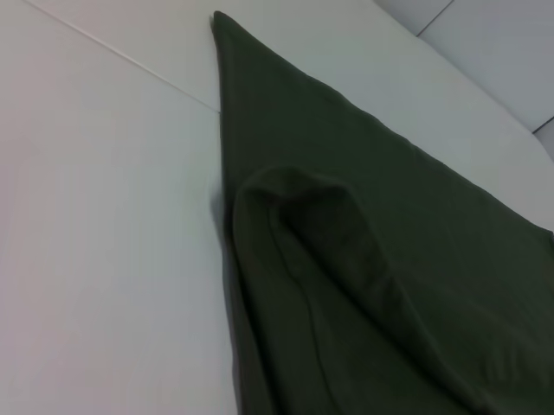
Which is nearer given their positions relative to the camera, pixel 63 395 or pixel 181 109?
pixel 63 395

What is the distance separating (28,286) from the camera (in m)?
0.187

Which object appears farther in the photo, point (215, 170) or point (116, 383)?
point (215, 170)

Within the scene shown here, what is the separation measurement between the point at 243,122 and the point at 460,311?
0.691 ft

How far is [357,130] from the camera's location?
1.553 feet

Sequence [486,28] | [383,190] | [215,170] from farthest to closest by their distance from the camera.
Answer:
[486,28], [383,190], [215,170]

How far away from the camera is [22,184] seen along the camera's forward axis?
21.2cm

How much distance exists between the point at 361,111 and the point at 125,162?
0.974 ft

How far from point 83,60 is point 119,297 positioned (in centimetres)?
14.5

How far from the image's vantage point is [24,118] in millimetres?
234

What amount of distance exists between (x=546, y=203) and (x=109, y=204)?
744 millimetres

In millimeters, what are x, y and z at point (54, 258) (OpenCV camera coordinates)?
(-82, 18, 201)

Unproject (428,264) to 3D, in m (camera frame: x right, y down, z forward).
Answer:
(0.121, 0.041, 0.407)

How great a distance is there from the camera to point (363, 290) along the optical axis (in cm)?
31.5

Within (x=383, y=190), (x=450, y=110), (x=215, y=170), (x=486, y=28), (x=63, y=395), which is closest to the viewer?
(x=63, y=395)

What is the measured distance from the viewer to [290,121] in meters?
0.399

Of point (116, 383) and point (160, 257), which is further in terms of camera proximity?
point (160, 257)

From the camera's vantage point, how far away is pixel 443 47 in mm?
954

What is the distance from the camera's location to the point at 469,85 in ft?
3.188

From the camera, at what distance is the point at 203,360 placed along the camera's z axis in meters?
0.217

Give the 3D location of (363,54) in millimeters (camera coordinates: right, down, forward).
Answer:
(112, -190, 644)

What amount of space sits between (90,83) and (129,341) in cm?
14.6

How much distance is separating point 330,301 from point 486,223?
0.327m
